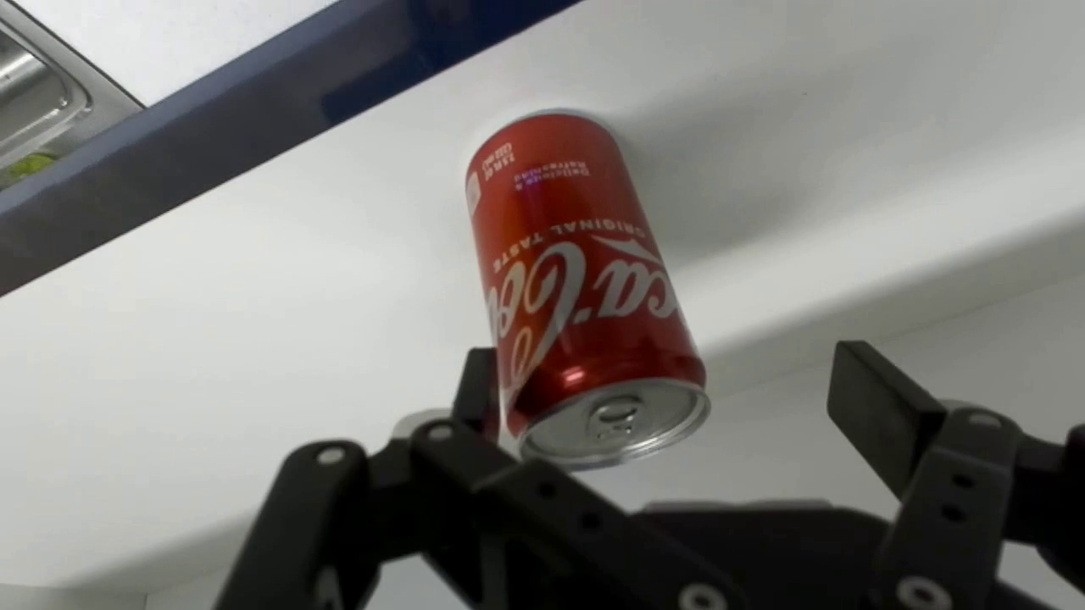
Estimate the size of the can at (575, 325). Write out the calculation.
Real size ~ 11.4 cm
Edges: (500, 130), (627, 459)
Size in pixels = sqrt((627 - 500)**2 + (459 - 130)**2) = 353 px
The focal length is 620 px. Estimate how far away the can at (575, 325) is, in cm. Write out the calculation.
Depth = focal length * real size / size in pixels = 620 * 11.4 / 353 = 20.0 cm
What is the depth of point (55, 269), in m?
0.217
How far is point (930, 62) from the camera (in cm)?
22.3
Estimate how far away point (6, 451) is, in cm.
30.7
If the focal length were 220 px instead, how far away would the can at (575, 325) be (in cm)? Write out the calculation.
Depth = focal length * real size / size in pixels = 220 * 11.4 / 353 = 7.1 cm
